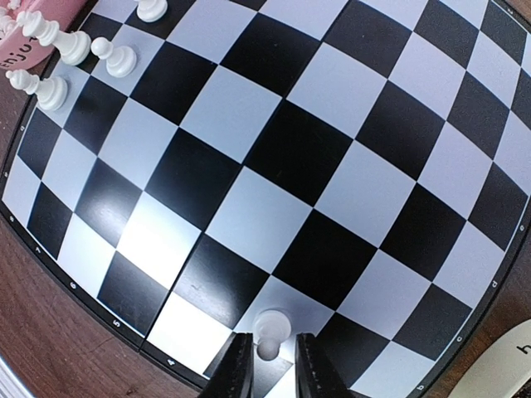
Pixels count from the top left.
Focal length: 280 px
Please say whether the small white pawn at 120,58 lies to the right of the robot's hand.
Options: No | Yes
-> No
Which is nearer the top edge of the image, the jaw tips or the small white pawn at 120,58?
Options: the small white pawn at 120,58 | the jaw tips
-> the small white pawn at 120,58
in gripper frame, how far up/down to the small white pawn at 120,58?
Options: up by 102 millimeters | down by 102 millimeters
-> up by 102 millimeters
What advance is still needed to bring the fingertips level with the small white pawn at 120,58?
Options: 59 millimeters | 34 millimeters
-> 59 millimeters
